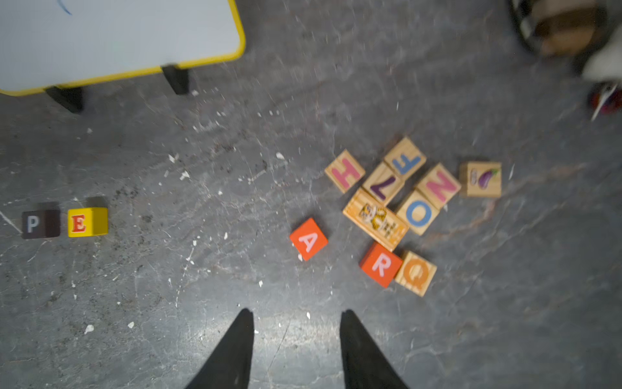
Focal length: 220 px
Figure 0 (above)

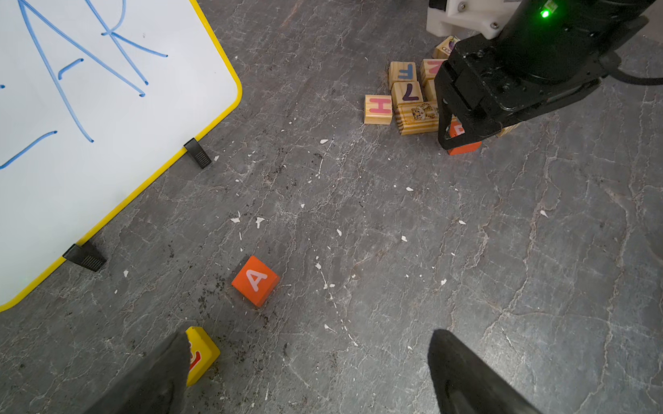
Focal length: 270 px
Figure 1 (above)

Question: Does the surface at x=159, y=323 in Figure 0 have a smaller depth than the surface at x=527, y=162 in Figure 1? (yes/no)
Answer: yes

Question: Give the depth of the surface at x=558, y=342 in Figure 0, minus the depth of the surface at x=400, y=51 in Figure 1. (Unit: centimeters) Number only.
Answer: -15.4

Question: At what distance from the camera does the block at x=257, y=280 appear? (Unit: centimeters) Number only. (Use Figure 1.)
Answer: 23.3

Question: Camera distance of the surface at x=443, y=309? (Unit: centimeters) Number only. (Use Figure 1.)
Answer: 24.5

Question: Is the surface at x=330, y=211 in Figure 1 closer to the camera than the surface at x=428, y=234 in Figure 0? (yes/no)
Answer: no

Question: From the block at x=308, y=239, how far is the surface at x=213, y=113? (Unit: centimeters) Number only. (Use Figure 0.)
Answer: 17.0

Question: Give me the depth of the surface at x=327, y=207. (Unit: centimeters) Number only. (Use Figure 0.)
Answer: 23.4

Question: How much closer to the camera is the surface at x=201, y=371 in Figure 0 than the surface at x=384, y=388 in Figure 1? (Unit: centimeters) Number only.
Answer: 15.9

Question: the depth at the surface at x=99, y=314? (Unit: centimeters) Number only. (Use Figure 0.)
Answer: 25.0

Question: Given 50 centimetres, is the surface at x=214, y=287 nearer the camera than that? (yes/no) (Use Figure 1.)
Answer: yes

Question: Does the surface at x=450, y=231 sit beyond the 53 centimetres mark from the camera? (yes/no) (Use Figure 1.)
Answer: no

